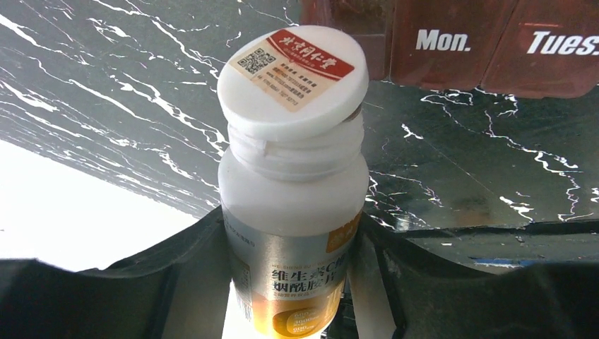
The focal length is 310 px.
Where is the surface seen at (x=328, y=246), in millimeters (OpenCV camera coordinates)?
(11, 23, 95)

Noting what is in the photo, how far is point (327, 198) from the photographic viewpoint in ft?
0.280

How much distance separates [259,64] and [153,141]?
0.786ft

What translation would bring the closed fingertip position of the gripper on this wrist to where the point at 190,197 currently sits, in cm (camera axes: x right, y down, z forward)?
(-15.0, 1.9, 29.8)

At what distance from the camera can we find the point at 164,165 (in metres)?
0.344

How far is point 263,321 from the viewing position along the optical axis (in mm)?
121

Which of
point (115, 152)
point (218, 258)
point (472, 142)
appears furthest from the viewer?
point (115, 152)

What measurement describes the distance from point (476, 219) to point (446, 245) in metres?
0.091

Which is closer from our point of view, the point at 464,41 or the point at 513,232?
the point at 464,41

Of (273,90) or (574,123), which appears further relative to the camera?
(574,123)

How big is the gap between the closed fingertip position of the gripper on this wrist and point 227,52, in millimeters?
82

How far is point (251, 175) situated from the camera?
0.278 ft

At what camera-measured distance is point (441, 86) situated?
0.101m

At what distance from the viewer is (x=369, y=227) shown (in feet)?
0.356

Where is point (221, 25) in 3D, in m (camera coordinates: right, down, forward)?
(-0.032, -0.066, 0.135)

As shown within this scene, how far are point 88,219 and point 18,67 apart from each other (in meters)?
0.371

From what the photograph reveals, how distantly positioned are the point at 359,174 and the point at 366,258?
0.030 m

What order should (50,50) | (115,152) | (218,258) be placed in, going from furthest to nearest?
(115,152)
(50,50)
(218,258)

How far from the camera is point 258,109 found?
72mm

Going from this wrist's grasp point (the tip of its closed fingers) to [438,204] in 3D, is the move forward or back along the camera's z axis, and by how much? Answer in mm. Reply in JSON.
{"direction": "forward", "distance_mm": 85}

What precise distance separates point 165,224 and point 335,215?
1.884 feet

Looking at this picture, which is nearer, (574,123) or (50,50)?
(574,123)

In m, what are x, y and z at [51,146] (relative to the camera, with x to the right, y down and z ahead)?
(-0.334, -0.036, 0.416)

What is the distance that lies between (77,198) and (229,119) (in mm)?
577

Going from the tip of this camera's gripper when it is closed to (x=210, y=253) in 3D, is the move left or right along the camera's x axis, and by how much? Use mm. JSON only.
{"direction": "left", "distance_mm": 25}

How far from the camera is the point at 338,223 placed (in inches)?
3.57

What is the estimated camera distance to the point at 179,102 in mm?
208
